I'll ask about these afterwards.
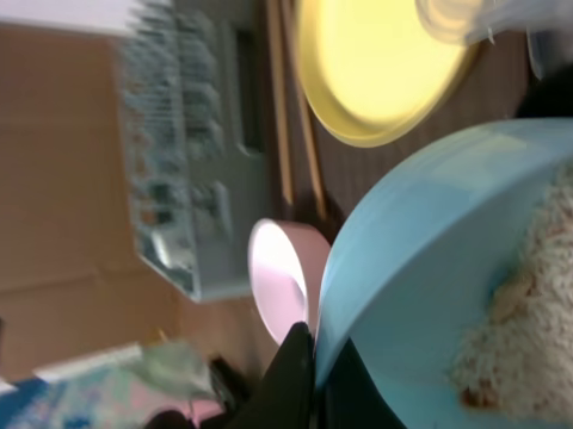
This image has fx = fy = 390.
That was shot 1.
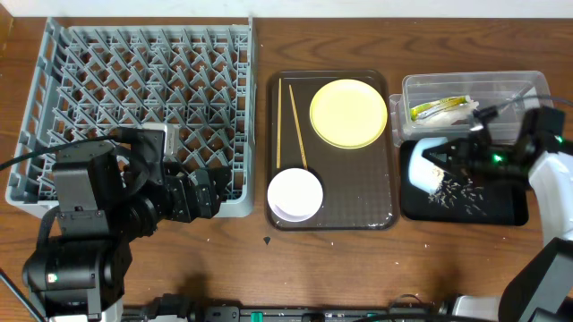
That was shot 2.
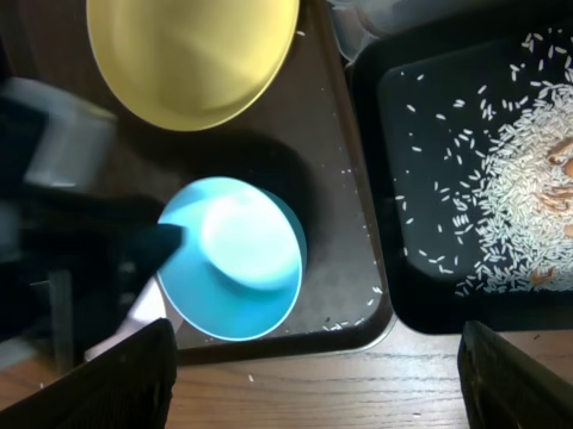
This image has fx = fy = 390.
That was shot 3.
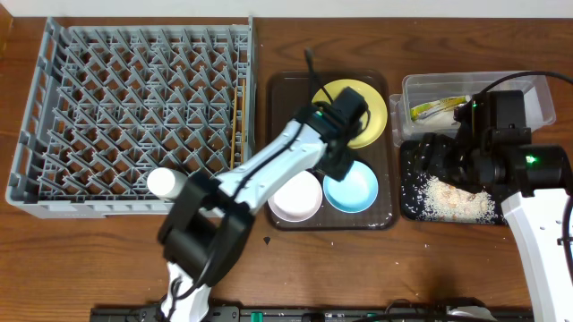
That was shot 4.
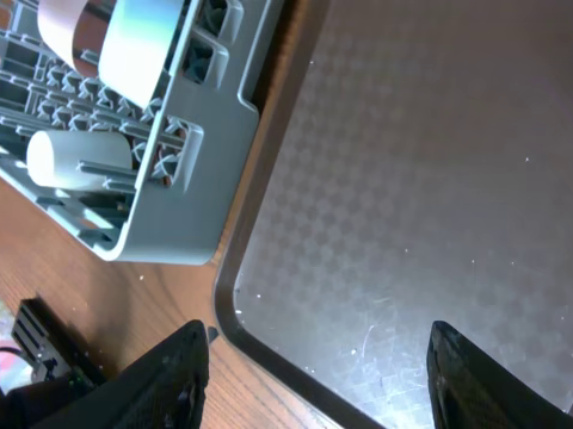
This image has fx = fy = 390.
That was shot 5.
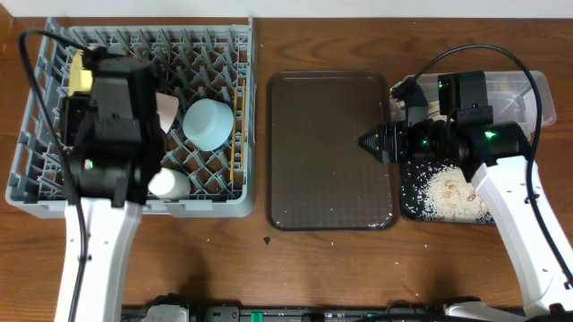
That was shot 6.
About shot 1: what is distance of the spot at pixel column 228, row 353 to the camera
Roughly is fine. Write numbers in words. Sixty-nine centimetres
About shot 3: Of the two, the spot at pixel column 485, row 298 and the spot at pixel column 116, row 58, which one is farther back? The spot at pixel column 116, row 58
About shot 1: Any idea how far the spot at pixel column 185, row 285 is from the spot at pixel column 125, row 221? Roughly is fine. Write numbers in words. Fifty-nine centimetres
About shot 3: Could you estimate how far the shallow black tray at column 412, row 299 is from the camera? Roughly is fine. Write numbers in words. Twenty-seven centimetres
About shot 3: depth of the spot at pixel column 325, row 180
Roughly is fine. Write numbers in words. Twenty-nine centimetres
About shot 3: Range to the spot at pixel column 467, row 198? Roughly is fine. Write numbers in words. Twenty-five centimetres
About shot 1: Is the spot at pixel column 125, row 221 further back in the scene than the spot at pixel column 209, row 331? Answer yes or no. Yes
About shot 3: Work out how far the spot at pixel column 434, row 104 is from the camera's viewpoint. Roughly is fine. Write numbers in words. Twenty-five centimetres
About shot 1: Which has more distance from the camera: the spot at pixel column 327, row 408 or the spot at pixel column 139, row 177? The spot at pixel column 139, row 177
